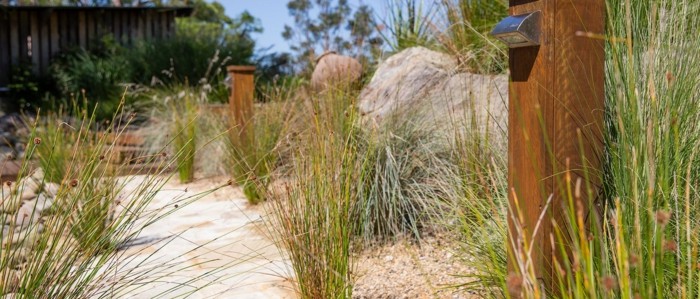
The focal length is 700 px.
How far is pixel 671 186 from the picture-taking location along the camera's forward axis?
1936 mm

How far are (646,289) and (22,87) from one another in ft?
36.0

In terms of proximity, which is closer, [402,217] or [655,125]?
[655,125]

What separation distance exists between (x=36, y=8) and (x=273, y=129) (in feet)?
26.7

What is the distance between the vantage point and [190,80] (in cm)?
1027

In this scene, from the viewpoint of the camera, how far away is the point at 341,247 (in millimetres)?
2426

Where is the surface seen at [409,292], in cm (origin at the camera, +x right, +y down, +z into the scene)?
(24, 57, 279)

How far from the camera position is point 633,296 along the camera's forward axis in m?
1.50

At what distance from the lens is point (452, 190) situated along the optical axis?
325 centimetres

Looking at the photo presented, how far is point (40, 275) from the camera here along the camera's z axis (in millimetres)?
1940

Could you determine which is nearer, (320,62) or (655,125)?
(655,125)

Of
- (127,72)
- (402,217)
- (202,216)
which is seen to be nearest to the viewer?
(402,217)

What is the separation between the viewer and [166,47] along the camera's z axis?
10.9 m

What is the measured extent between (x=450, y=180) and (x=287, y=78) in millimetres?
6228

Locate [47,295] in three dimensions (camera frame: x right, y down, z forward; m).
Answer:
(-0.86, 0.42, 2.00)

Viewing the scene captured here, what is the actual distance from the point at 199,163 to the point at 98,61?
5.38m

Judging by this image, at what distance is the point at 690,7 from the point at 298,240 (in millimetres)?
1669

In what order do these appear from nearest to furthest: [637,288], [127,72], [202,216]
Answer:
[637,288]
[202,216]
[127,72]

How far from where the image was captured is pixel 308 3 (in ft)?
71.8

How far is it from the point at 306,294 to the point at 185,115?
14.1 ft

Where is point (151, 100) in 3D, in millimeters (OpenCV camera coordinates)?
(-2380, -587, 8414)

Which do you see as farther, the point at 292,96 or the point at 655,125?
the point at 292,96

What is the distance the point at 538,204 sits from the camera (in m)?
1.97
